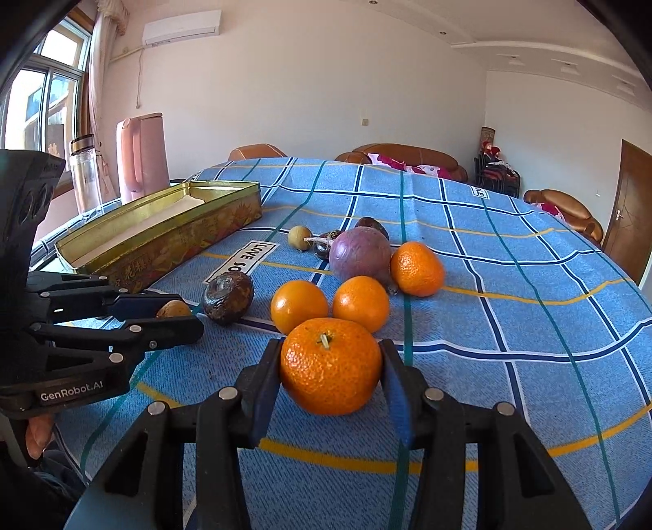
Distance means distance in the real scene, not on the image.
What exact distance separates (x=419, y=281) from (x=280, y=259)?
0.444 ft

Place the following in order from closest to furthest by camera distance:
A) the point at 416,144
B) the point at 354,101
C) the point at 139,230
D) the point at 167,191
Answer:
the point at 139,230 → the point at 167,191 → the point at 354,101 → the point at 416,144

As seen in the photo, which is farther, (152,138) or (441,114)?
(441,114)

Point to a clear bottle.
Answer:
(85, 171)

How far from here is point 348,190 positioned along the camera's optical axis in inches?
16.26

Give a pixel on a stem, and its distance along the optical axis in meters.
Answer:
(325, 338), 0.095 meters

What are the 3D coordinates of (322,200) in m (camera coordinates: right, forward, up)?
(-0.011, 0.403, 0.133)

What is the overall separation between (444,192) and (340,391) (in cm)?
41.8

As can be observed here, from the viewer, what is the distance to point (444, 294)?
7.92 inches

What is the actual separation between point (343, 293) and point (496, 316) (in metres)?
0.14

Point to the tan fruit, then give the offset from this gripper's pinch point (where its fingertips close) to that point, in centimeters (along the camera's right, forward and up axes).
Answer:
(173,309), offset (-10.0, 0.7, 1.8)

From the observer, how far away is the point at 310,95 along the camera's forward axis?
2.15 meters

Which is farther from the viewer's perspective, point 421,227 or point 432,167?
point 432,167

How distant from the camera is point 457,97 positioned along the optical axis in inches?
106.88

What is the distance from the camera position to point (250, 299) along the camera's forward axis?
0.16 metres

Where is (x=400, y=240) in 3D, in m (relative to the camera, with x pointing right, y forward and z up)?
(0.088, 0.297, 0.049)

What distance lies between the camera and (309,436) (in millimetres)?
102

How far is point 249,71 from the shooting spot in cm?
175.9

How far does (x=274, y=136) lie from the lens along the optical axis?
226.5 centimetres

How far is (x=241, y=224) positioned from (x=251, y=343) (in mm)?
216

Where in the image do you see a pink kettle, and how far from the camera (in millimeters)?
[140,154], 373 millimeters
